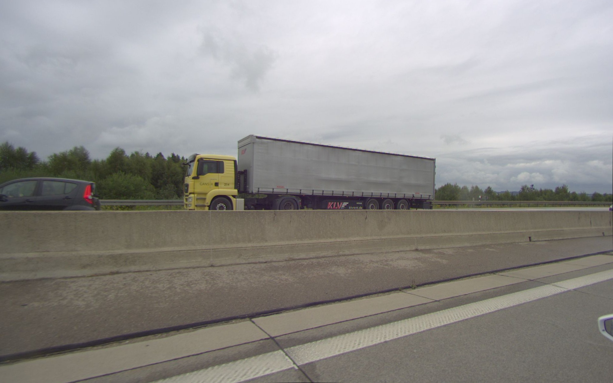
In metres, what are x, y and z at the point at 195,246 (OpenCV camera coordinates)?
(-1.99, 0.89, 5.51)

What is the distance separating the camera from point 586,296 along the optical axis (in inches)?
183

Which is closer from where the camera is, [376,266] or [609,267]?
[376,266]

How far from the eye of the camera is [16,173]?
34.8 meters

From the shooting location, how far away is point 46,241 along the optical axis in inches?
182

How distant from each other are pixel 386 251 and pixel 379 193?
13263 millimetres

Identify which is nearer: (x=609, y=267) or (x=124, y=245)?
(x=124, y=245)

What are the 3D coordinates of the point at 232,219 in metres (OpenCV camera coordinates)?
(-1.43, 0.47, 5.90)

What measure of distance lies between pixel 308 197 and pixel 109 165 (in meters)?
41.1

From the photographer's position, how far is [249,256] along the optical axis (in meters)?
5.88

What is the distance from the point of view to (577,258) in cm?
756

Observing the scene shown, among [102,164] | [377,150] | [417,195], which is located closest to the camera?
[377,150]

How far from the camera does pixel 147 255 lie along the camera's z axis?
5101 mm

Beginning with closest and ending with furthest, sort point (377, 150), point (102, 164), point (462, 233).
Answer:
point (462, 233)
point (377, 150)
point (102, 164)

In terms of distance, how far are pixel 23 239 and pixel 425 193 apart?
70.6 ft

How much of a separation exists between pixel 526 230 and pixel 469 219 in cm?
282

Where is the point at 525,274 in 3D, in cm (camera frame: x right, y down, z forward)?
(404, 145, 586)

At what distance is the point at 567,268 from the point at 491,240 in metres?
2.87

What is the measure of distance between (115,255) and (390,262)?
4.94 m

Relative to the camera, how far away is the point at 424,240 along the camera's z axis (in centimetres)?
808

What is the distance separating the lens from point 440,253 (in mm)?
7486

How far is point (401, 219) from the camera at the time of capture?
7884 mm

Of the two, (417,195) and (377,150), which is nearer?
(377,150)
